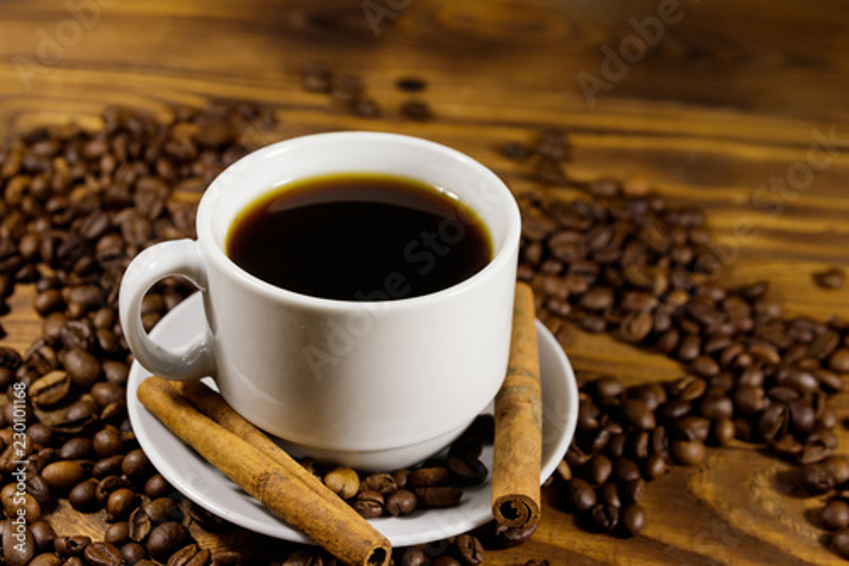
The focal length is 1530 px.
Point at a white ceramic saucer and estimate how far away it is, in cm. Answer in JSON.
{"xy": [393, 529], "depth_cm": 39.3}
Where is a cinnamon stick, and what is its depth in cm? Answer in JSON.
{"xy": [518, 424], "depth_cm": 41.0}
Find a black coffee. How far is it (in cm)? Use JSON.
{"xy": [359, 238], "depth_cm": 42.0}
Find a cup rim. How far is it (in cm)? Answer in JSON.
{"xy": [348, 305], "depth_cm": 36.8}
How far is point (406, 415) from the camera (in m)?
0.391
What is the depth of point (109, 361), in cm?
47.2
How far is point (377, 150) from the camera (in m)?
0.434
